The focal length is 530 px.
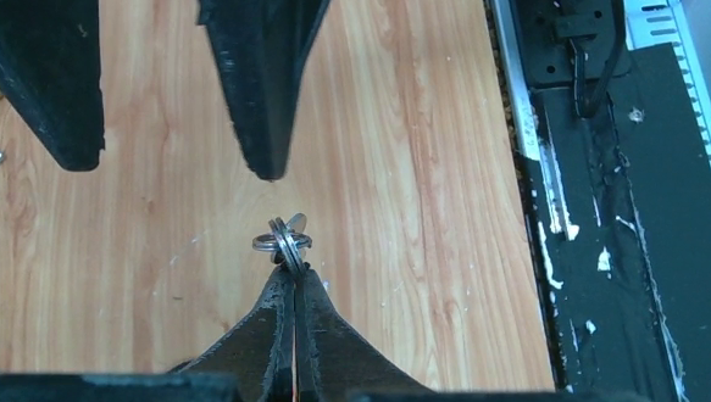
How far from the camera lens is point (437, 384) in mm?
338

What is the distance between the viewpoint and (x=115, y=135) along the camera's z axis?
390mm

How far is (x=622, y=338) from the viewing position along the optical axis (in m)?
0.345

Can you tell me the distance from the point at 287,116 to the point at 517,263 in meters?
0.275

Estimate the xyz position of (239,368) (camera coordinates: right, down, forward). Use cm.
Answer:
(-1.8, 2.5, 7.8)

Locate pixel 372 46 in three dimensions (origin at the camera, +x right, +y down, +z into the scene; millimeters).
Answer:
(12, -117, 408)

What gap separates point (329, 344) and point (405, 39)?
0.353 m

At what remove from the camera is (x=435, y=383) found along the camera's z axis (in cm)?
33.8

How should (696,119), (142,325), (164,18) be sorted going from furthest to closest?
(164,18) > (696,119) > (142,325)

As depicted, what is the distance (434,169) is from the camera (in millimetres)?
379

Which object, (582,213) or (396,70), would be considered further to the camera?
(396,70)

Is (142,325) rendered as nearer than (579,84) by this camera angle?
Yes

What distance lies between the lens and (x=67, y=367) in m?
0.341

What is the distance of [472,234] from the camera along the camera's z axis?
36.6 centimetres

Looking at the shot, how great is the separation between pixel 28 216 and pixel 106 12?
180 mm

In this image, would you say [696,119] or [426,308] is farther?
[696,119]

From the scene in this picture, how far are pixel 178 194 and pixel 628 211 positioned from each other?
31.0cm

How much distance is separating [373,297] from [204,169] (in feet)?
0.505

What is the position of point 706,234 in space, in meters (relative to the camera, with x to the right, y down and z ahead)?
(0.224, 0.022, 0.361)

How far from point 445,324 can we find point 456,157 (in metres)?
0.116

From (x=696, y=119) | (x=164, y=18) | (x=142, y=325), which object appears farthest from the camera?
(x=164, y=18)

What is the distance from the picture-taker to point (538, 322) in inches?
13.72

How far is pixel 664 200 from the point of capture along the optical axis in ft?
1.207
